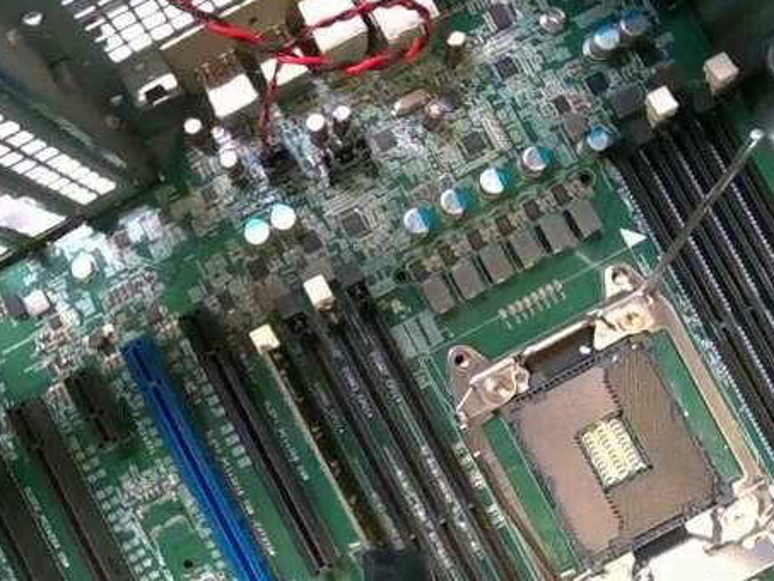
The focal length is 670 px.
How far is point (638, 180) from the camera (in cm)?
20.7
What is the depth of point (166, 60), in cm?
18.7
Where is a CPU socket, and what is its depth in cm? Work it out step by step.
Position in the image: (621, 451)
Endpoints: (506, 516), (725, 399)
Size in the image = √((725 − 506)² + (516 − 399)²) = 248 px
True size ≈ 7.8 cm
Distance from the camera = focal length × true size / size in the image = 670 × 7.8 / 248 = 21.1 cm
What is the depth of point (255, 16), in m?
0.19
